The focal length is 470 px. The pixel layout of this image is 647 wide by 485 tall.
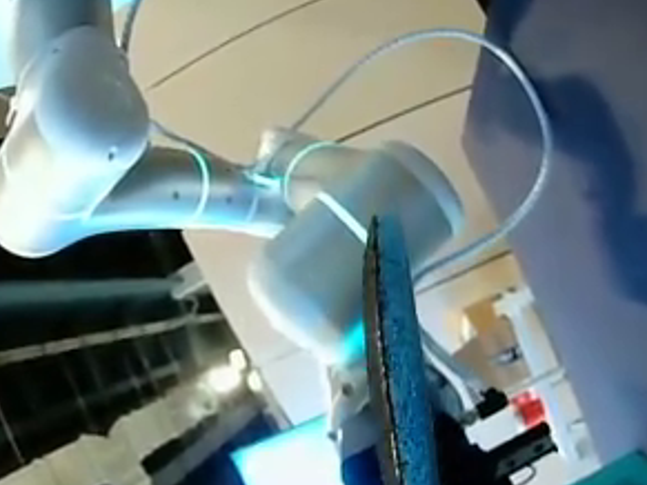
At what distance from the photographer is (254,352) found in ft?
7.397

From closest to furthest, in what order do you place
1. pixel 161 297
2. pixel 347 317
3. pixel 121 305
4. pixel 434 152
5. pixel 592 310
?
pixel 347 317
pixel 592 310
pixel 434 152
pixel 121 305
pixel 161 297

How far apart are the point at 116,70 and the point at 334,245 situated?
26.1cm

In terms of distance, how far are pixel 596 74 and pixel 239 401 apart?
21.639 ft

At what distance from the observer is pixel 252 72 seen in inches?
90.68

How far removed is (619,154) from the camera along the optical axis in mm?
352

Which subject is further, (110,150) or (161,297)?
(161,297)

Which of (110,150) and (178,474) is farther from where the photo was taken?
(178,474)

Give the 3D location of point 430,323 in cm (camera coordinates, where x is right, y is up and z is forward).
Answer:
(51.4, -39.1, 220.7)

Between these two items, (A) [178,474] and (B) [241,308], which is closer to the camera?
(B) [241,308]

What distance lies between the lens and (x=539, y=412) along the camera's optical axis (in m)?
1.667

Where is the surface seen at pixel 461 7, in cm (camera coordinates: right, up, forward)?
(64.1, 126.2, 218.7)

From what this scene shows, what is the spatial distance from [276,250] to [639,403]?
20.15 inches

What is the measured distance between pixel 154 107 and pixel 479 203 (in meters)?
1.759

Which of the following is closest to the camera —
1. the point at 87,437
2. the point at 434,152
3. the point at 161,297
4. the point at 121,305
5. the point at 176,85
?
the point at 434,152

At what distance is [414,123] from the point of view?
7.152ft

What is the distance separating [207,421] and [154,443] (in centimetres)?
105.5

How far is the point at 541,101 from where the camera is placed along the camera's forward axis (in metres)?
0.474

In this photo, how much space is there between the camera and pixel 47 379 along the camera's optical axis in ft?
12.898

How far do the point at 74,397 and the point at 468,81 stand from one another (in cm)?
439.9

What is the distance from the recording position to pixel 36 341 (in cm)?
408.1

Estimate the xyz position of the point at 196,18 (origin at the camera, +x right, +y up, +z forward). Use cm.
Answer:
(-75.2, 124.5, 235.1)

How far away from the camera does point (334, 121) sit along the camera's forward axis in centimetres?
223.1
